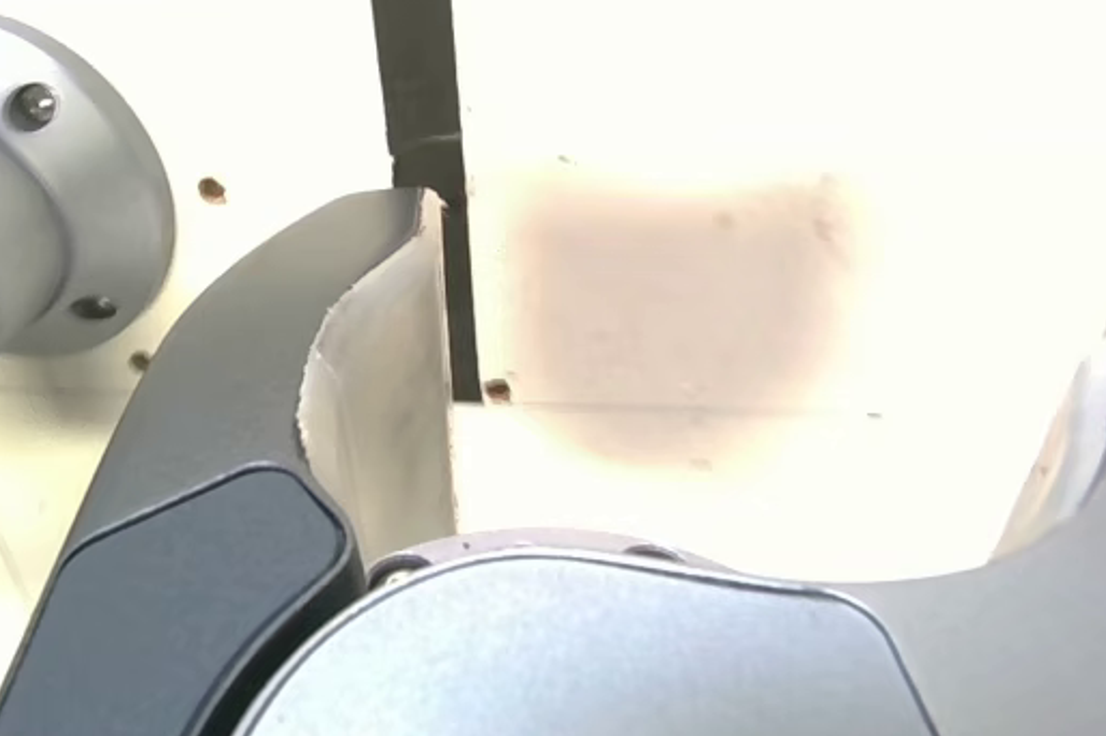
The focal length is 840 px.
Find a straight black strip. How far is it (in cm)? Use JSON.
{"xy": [422, 102], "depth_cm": 21.6}
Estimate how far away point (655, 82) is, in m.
0.21
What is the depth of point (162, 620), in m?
0.06
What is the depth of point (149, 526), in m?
0.07
